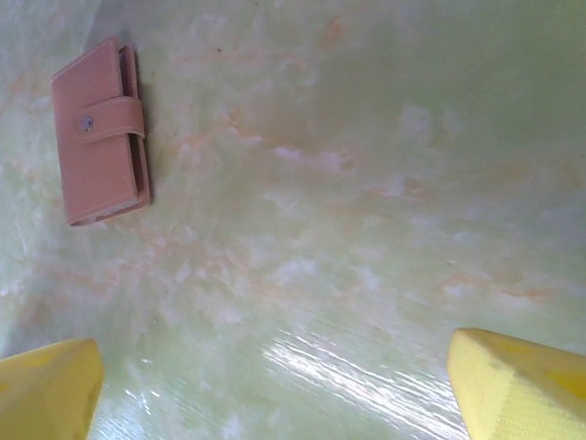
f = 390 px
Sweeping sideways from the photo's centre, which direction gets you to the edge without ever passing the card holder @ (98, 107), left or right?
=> right
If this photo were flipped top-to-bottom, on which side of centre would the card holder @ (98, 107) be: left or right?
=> left
